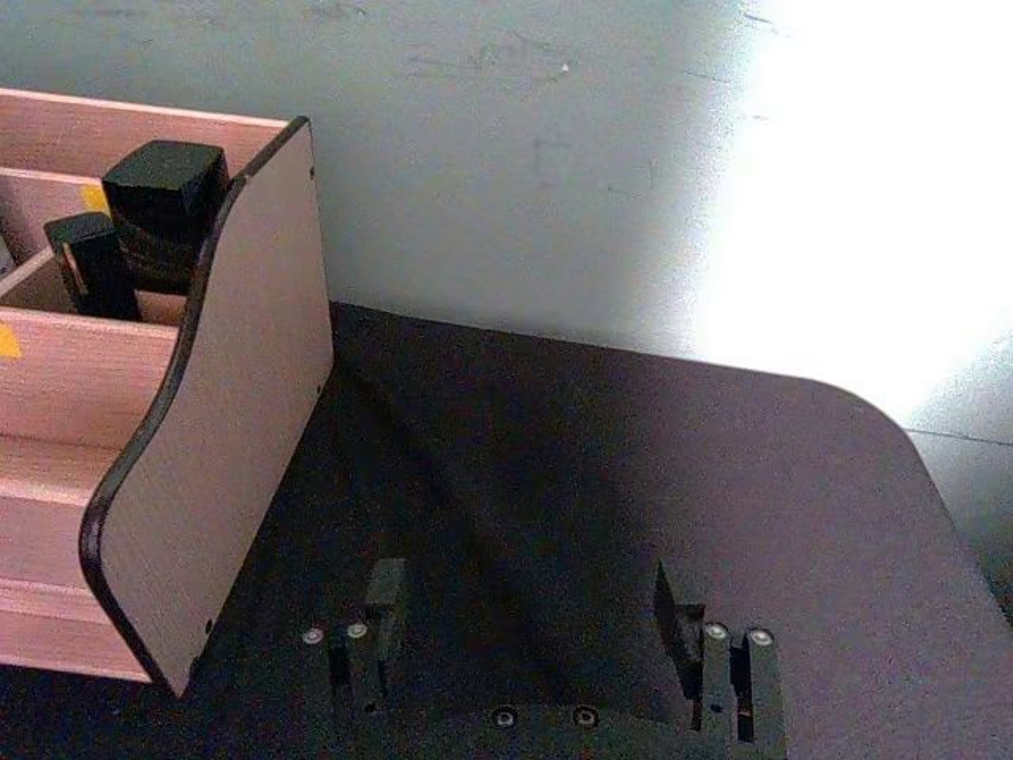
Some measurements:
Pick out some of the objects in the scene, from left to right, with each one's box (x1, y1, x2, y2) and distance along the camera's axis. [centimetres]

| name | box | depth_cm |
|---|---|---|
| wooden desk organizer | [0, 90, 332, 695] | 17.4 |
| small black box | [44, 212, 141, 321] | 21.1 |
| small black box | [103, 139, 228, 293] | 19.4 |

